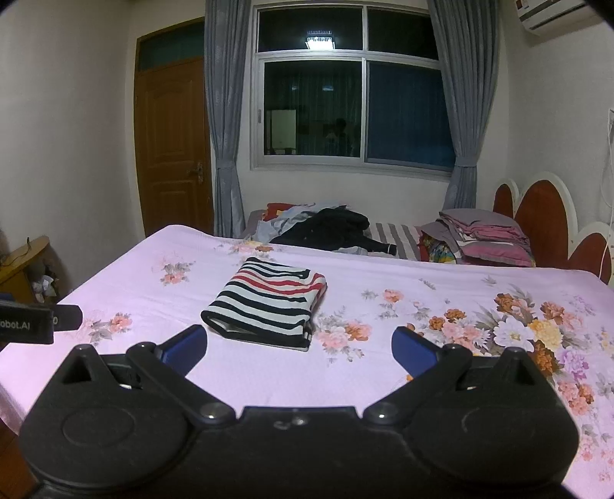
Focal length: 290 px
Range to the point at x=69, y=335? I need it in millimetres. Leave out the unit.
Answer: 473
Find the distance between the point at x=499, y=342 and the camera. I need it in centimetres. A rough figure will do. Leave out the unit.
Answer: 52
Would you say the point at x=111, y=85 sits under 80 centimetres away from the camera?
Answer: no
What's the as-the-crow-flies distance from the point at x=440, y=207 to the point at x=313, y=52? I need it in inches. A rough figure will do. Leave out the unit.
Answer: 64
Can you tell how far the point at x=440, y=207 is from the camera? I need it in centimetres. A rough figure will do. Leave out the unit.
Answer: 211
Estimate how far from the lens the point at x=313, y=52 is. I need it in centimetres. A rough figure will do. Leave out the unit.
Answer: 183
